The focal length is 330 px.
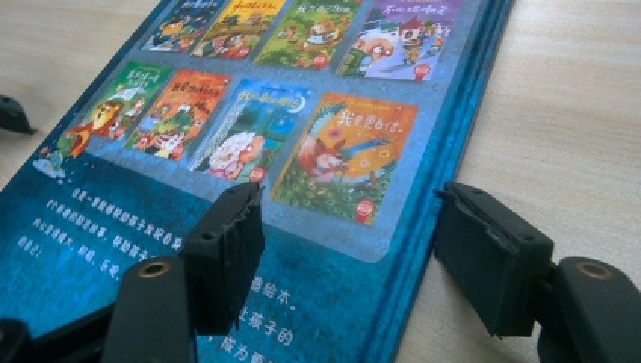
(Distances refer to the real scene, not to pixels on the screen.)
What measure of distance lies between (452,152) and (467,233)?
6.3cm

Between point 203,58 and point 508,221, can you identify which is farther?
point 203,58

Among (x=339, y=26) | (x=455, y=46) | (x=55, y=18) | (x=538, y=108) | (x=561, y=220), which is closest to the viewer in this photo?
(x=561, y=220)

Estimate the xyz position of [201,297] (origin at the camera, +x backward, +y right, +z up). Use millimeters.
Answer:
(-74, -27, -26)

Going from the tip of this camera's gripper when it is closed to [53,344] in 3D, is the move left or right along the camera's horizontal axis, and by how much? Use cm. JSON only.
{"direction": "left", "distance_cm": 5.8}

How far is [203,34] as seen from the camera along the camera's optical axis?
0.738 ft

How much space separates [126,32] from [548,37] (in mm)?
281

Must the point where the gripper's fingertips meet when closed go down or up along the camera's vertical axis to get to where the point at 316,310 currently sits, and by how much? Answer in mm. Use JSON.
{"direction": "down", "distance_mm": 36}

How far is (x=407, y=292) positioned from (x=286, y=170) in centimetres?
8.1

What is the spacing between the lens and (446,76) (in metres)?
0.160

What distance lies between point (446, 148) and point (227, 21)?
17.3cm

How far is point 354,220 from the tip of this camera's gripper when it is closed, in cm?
1.8

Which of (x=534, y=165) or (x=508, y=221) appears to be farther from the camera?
(x=534, y=165)

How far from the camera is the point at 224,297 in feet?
0.242

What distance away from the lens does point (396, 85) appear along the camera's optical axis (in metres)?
0.165

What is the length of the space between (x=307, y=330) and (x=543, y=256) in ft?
0.228

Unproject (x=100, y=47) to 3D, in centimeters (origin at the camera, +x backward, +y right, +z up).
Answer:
(-25.1, -16.9, 10.3)

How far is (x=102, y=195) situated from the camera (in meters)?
0.182

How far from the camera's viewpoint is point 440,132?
0.147 metres

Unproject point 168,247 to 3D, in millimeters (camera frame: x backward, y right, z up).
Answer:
(-153, -71, -31)

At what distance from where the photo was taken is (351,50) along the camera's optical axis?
18.3cm

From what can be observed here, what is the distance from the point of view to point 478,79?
155 mm

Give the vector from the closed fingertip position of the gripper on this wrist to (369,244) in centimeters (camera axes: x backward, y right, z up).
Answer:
(-0.5, 0.9, -1.6)

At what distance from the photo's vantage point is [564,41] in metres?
0.156

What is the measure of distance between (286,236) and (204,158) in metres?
0.072

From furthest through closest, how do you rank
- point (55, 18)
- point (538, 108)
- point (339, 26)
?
point (55, 18)
point (339, 26)
point (538, 108)

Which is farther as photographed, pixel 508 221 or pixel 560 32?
pixel 560 32
